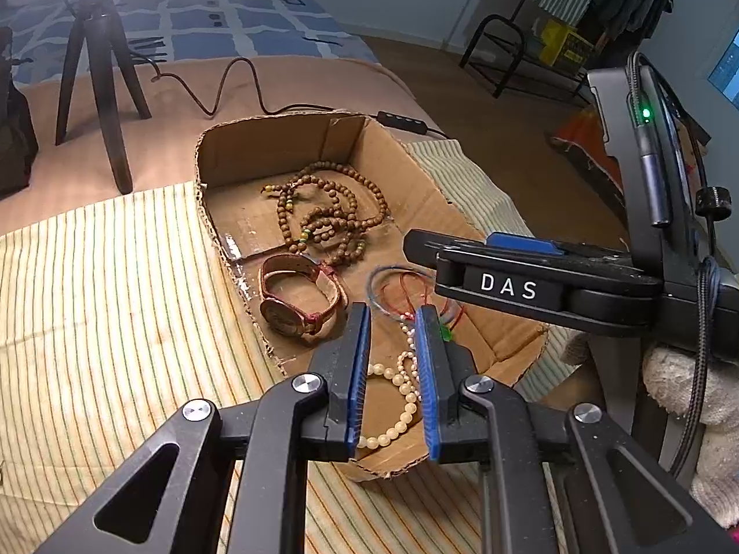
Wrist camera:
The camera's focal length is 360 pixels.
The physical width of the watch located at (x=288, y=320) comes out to 2.2 inches.
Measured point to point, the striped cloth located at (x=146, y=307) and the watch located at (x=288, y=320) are 4.0 inches apart.
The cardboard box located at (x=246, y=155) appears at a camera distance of 10.8 inches.
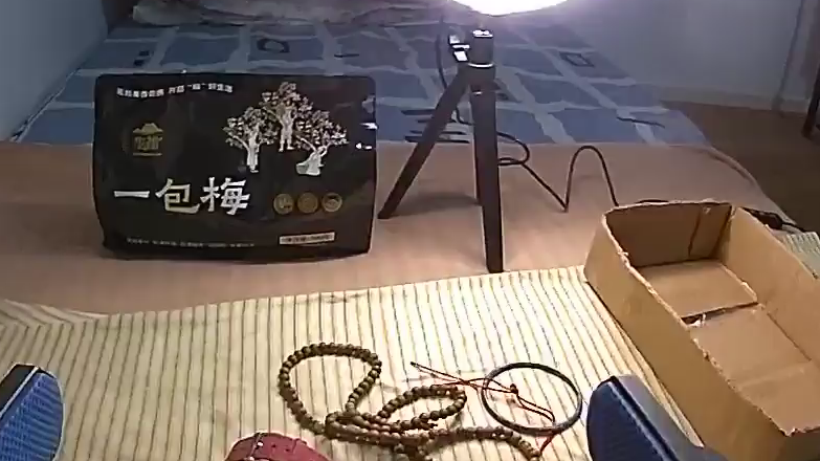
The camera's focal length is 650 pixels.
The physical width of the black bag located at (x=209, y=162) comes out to 5.9 inches.
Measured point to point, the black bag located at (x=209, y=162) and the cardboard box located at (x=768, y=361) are 19.0 inches apart.
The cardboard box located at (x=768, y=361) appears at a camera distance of 16.1 inches.
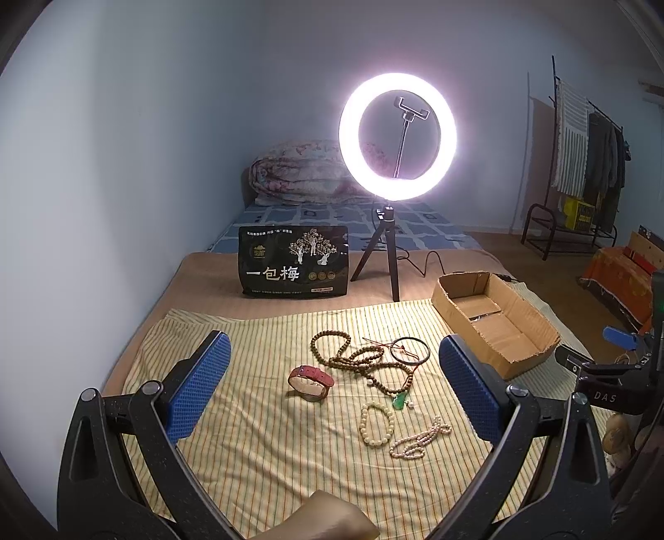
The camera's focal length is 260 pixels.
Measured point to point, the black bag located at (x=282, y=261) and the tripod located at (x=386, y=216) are 9.2 inches apart.
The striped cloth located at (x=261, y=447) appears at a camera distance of 9.7 inches.
